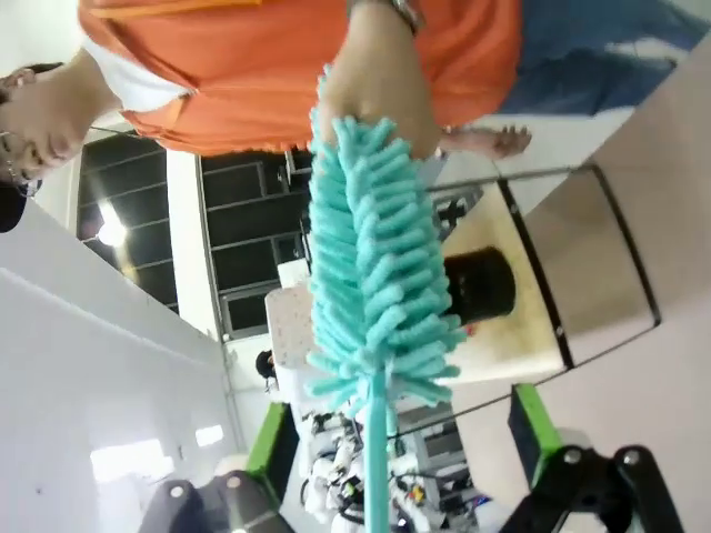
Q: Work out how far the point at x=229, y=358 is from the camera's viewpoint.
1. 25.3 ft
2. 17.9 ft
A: 2
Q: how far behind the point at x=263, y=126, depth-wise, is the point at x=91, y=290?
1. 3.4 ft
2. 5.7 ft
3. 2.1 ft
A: 2
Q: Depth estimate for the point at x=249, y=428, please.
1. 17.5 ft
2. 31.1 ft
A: 1
